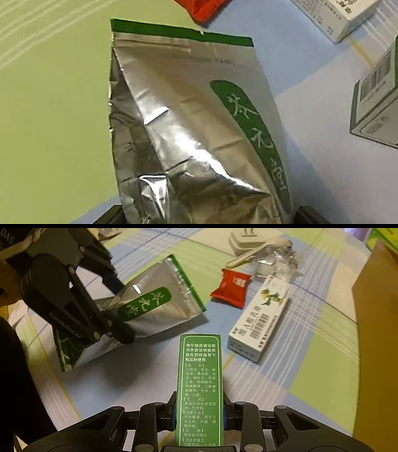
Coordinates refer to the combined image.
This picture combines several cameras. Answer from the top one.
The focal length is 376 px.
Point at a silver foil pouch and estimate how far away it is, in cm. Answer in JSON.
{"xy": [193, 152], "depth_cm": 12.2}
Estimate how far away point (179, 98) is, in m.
0.130
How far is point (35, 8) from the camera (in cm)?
20.0
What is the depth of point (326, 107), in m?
0.195
